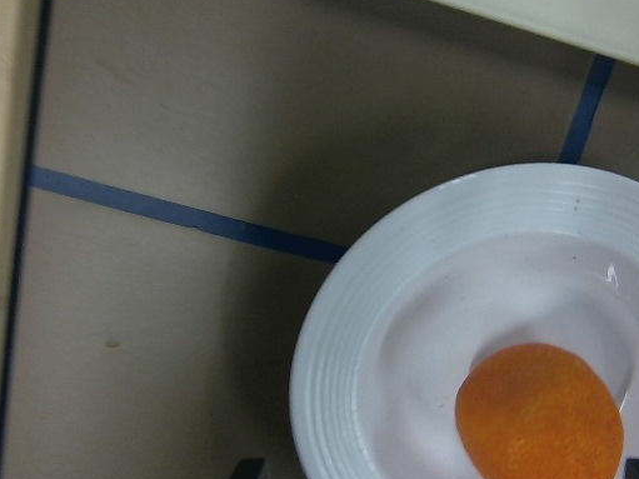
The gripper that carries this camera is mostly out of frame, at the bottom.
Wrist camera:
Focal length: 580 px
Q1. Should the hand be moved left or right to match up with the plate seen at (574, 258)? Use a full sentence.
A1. Horizontally, the plate seen at (574, 258) is offset from the gripper to the right.

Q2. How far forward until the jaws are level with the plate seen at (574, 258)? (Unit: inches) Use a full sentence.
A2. Projected onto the approach axis, the distance from the fingertips to the plate seen at (574, 258) comes to 4 in.

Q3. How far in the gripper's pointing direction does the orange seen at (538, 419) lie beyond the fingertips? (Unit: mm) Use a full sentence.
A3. The axial distance from the jaws to the orange seen at (538, 419) is 74 mm.

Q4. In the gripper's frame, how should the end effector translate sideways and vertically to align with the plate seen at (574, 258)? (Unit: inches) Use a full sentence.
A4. Aligning the claw with the plate seen at (574, 258) in the tool frame takes 3 in to the right and 2 in up.

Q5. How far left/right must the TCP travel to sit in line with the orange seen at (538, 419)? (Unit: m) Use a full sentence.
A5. Centering the tool tip on the orange seen at (538, 419) calls for a sideways translation of 0.04 m to the right.

